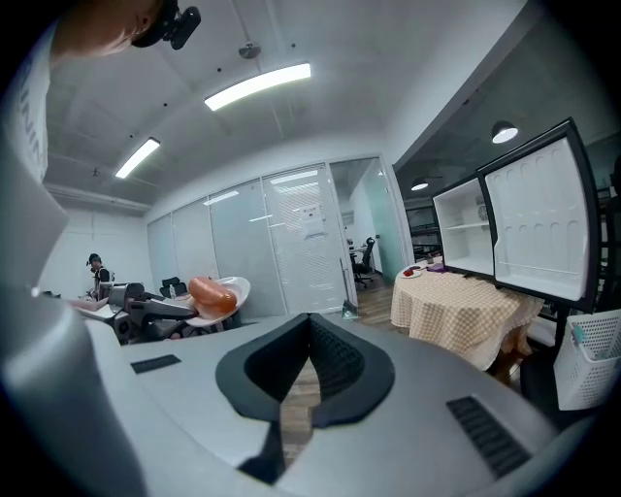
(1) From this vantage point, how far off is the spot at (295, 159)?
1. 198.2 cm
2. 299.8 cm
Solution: 1
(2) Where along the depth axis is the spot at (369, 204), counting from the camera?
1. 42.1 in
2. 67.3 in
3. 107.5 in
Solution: 3
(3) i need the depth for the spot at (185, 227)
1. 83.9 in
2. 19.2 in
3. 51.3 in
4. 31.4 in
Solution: 1
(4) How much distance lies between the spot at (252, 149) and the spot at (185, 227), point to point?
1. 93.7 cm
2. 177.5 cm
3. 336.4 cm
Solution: 2
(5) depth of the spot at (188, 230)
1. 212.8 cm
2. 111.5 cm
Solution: 1
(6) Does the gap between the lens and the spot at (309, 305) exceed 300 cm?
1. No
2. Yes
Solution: 1
